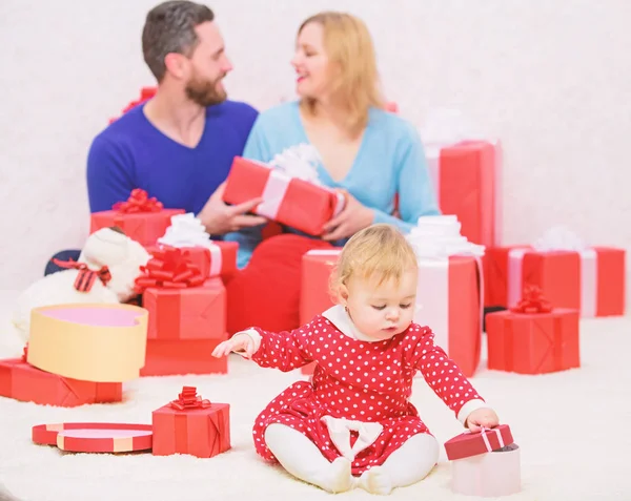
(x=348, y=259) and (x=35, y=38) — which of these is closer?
(x=348, y=259)

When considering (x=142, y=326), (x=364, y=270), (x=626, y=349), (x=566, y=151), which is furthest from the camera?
(x=566, y=151)

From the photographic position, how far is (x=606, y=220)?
17.4 feet

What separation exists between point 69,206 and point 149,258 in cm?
178

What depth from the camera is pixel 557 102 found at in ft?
17.4

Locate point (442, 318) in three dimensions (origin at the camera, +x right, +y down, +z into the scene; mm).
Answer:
(269, 145, 3712)

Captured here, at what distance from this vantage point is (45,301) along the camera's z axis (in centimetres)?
367

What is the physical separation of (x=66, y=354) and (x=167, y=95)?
1640 millimetres

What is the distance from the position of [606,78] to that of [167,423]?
2856 mm

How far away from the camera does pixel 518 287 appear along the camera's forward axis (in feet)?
15.8

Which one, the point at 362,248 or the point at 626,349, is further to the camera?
the point at 626,349

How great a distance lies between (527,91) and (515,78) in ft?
0.18

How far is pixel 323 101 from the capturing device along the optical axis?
15.1 ft

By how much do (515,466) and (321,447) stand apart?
0.31 m

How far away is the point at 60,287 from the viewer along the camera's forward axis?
371 centimetres

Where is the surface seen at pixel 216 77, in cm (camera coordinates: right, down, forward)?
(-27, -47, 477)

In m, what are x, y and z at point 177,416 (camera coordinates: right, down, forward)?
(-0.22, 0.26, 2.73)

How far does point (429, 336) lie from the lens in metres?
2.63

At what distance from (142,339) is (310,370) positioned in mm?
592

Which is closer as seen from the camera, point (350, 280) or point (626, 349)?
point (350, 280)

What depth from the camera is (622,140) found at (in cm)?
527

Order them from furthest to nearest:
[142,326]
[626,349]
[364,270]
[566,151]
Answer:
[566,151]
[626,349]
[142,326]
[364,270]

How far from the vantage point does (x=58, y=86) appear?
5.55 m
